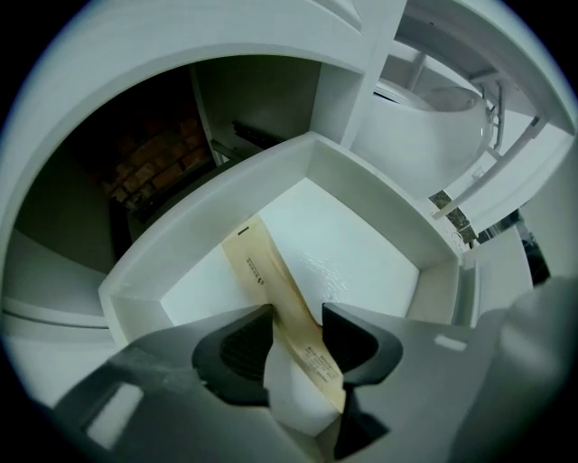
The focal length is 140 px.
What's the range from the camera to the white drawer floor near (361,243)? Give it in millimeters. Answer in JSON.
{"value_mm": 144}
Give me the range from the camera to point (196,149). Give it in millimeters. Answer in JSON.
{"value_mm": 406}
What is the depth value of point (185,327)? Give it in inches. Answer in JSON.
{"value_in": 2.1}
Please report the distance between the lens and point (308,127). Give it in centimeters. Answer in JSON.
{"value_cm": 15.0}
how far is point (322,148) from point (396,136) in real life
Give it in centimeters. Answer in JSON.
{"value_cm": 35.0}
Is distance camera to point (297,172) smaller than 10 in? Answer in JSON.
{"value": true}
